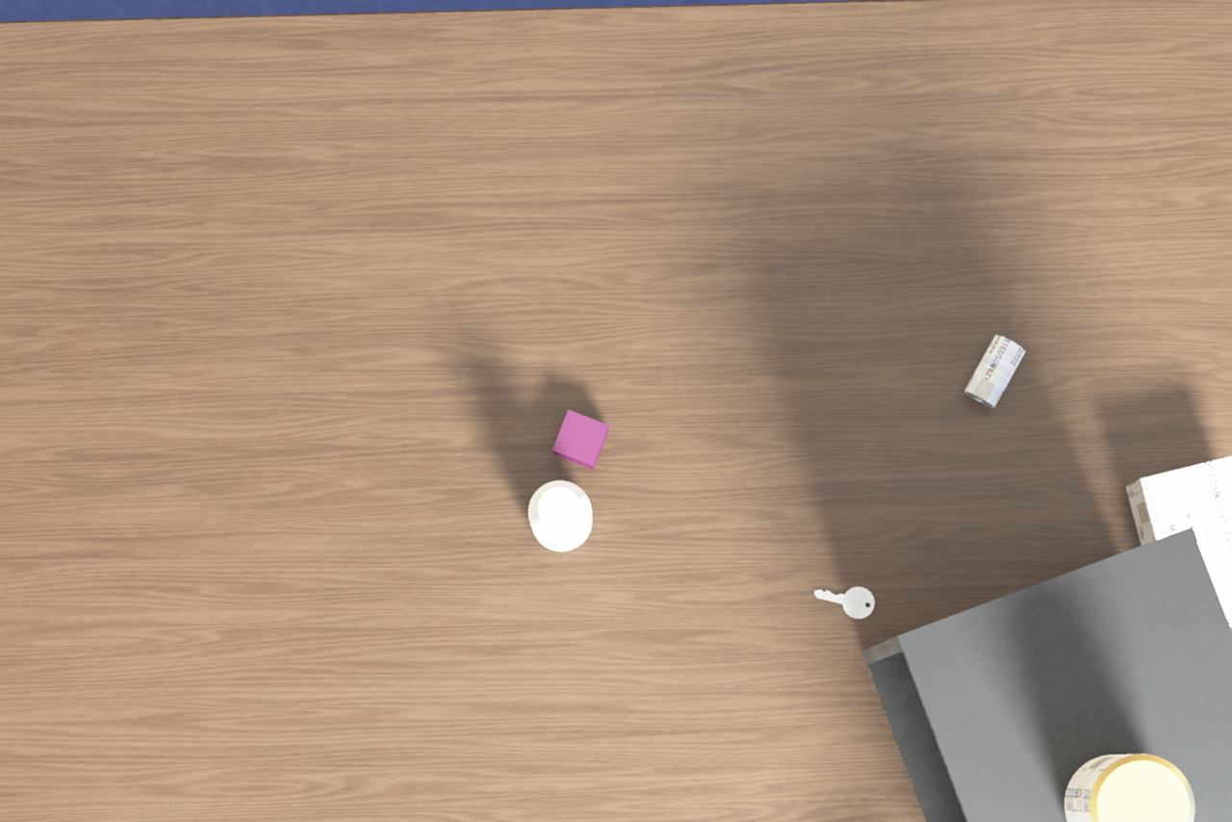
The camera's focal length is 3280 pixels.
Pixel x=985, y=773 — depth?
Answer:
about 7.1 feet
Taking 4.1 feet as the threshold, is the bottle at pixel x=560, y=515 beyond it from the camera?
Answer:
yes
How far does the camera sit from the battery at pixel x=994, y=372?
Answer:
about 8.2 feet
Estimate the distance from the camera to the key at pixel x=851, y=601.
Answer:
about 8.2 feet
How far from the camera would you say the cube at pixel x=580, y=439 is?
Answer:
about 8.1 feet
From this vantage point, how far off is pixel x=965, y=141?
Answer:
about 8.3 feet
